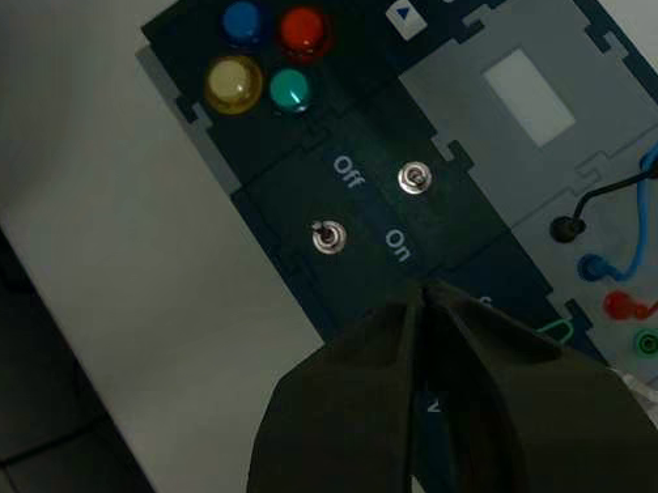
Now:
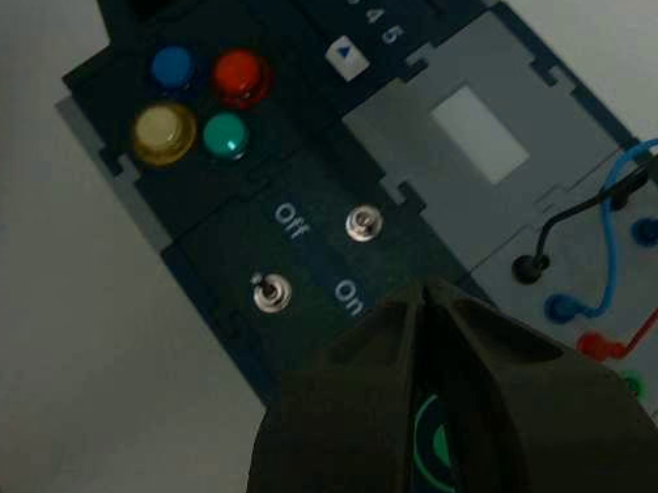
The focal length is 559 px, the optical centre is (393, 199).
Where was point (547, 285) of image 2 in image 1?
[581, 245]
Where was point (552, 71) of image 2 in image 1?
[606, 36]
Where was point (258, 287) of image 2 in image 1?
[317, 232]
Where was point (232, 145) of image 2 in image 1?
[296, 99]
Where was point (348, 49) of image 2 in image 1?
[407, 9]
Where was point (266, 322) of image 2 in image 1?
[323, 262]
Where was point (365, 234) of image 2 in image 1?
[415, 188]
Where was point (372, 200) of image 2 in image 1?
[423, 157]
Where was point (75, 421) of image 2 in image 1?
[153, 331]
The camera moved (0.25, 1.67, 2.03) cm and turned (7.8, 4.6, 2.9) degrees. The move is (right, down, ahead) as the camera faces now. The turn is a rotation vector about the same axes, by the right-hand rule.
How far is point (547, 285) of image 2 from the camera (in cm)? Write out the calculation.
Same point in image 1: (581, 245)
Lens distortion: small
Without the rotation = (581, 245) rotated by (-7.8, -4.6, -2.9) degrees = (539, 312)
Shift in y = 312 − 285 = 27 px
Pixels from centre = 312 − 199 = 113 px
Depth = (focal length × move down − pixels from centre × move ahead) ÷ shift = (559 × 1.67 − 113 × 2.03) ÷ 27 = (933.53 − 229.39) ÷ 27 = 704.14 ÷ 27 = 26.1 cm
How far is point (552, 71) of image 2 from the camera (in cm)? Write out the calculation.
Same point in image 1: (606, 36)
Lens distortion: small
Without the rotation = (606, 36) rotated by (-7.8, -4.6, -2.9) degrees = (544, 110)
Shift in y = 110 − 71 = 39 px
Pixels from centre = 110 − 199 = -89 px
Depth = (focal length × move down − pixels from centre × move ahead) ÷ shift = (559 × 1.67 − (-89) × 2.03) ÷ 39 = (933.53 − (-180.67)) ÷ 39 = 1114.2 ÷ 39 = 28.6 cm
